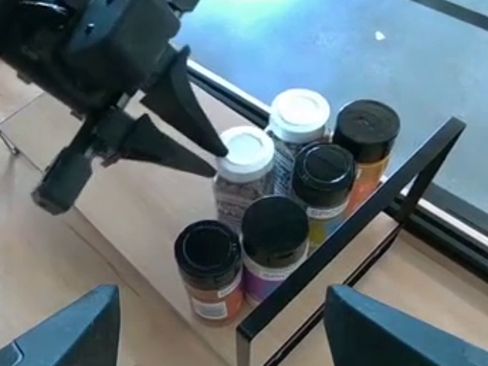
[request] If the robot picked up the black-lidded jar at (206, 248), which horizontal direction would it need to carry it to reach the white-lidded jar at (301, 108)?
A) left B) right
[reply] B) right
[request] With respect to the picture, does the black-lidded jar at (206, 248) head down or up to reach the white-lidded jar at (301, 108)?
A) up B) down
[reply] A) up
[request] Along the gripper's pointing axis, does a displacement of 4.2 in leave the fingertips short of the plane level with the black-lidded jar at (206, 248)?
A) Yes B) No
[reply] A) Yes
